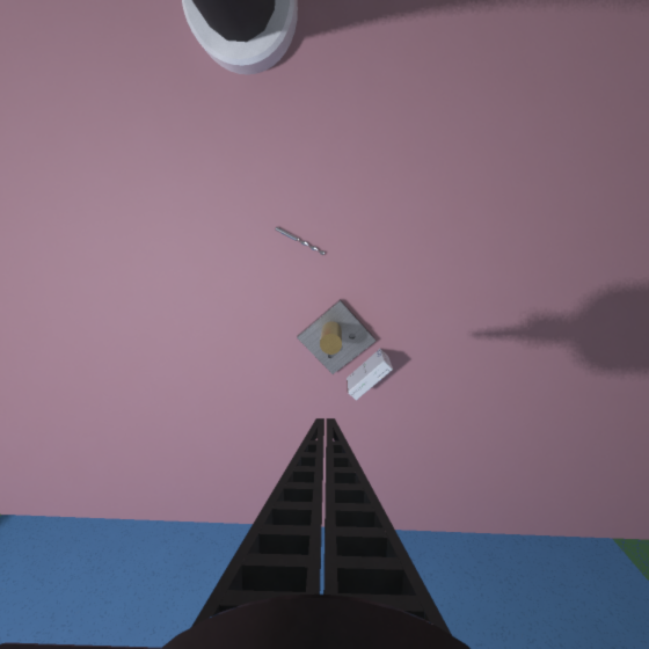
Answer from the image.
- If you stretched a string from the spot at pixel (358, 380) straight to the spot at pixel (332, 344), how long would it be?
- 5.9 cm
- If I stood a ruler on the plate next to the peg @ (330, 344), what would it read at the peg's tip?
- 3.7 cm
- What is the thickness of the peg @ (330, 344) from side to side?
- 2.2 cm
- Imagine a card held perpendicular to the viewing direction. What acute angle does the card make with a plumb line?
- 71°
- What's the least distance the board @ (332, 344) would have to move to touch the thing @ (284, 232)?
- 5.0 cm
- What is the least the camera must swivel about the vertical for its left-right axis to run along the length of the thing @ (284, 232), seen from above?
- 27°
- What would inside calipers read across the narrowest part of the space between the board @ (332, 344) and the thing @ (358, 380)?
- 1.3 cm
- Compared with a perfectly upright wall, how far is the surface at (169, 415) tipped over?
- 90°
